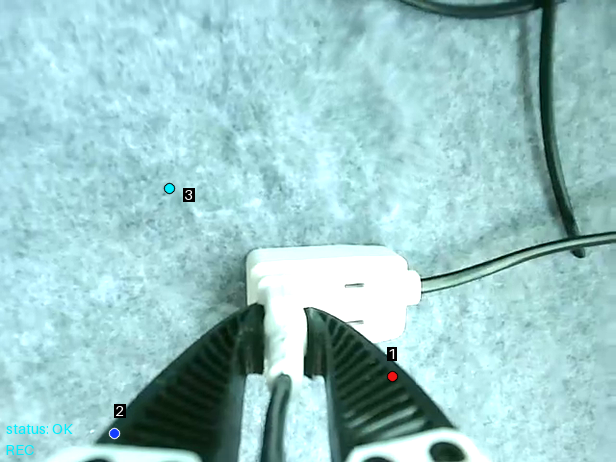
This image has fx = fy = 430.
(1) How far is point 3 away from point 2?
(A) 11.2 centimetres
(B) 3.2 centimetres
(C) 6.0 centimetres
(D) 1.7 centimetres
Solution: C
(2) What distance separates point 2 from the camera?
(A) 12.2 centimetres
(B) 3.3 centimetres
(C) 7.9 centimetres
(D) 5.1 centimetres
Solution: C
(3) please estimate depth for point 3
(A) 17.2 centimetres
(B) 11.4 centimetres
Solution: B
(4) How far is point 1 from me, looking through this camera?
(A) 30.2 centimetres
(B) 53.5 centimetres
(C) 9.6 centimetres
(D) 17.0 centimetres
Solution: C
